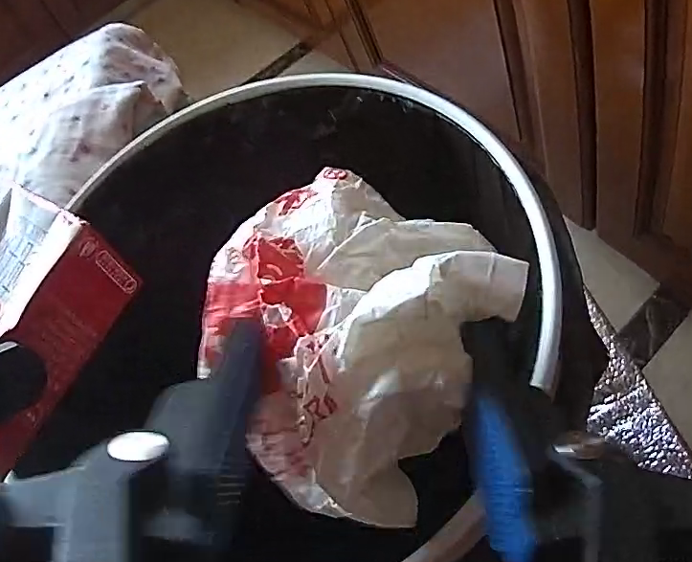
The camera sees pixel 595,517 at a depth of 67 mm.
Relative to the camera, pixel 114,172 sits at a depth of 227 mm.
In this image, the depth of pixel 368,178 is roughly 235 mm.
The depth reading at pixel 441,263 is 111 mm.
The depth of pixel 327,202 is 132 mm.
